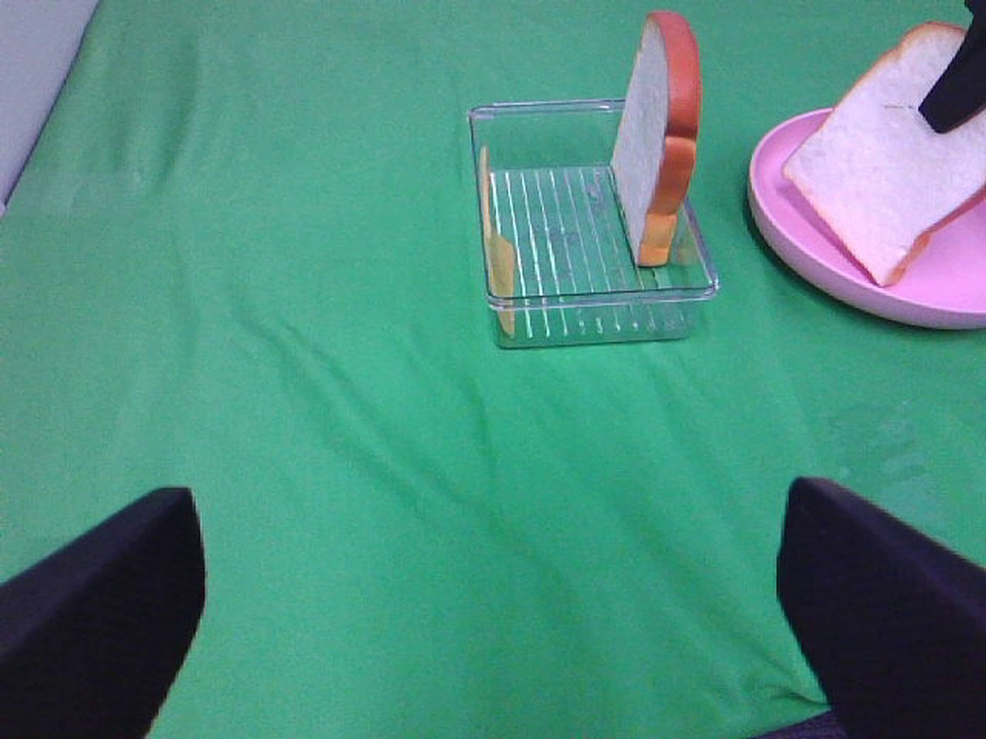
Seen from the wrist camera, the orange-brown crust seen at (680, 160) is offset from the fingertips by 0.114 meters right.
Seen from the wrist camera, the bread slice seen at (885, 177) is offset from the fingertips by 0.250 meters right.
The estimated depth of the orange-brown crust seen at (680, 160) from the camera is 0.439 meters.
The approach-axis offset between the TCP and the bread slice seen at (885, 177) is 0.373 meters.
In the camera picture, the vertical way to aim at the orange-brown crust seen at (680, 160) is up.
